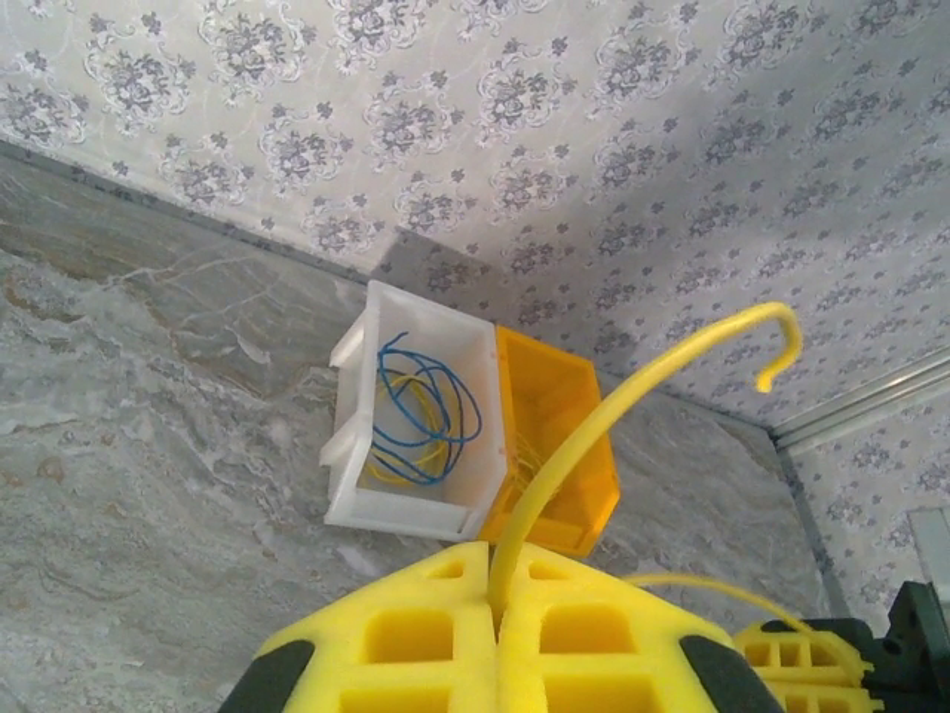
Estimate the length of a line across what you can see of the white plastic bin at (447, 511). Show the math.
Real span ≈ 18.6 cm
Edge pixels: (406, 534), (430, 302)
Apparent span = √((430 - 406)² + (534 - 302)²) = 233 px
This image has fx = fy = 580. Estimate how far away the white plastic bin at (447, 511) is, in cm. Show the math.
Depth = focal length · real span / apparent span = 580 · 18.6 / 233 = 46.3 cm
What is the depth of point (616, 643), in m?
0.07
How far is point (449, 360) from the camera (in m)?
0.53
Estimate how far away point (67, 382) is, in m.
0.37
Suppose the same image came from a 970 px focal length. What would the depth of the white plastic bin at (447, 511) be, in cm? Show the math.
Depth = focal length · real span / apparent span = 970 · 18.6 / 233 = 77.4 cm
